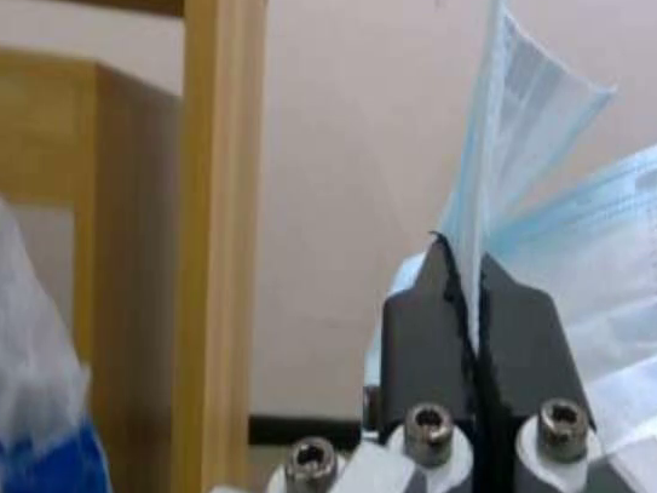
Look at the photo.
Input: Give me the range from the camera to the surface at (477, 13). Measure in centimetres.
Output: Depth: 108.6 cm.
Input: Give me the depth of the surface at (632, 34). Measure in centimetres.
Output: The surface at (632, 34) sits about 108.1 cm away.
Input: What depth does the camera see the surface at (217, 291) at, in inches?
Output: Around 18.4 in.
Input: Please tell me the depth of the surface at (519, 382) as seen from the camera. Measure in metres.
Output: Maybe 0.102 m.
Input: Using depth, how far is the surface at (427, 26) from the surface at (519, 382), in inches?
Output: It comes to 41.6 in.
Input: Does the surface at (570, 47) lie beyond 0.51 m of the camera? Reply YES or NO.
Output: YES
